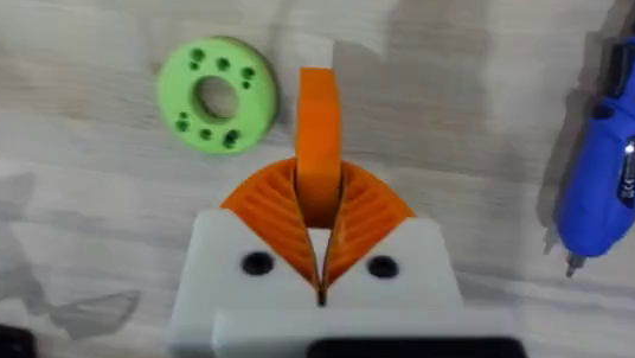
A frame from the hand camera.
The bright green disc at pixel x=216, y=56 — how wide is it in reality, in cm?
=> About 9.0 cm.
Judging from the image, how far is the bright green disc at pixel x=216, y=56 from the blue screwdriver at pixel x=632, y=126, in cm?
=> About 28.1 cm, straight-line.
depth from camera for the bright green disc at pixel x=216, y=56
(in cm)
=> 31.2 cm, roughly.
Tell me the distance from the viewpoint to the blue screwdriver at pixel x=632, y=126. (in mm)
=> It's about 277 mm away.
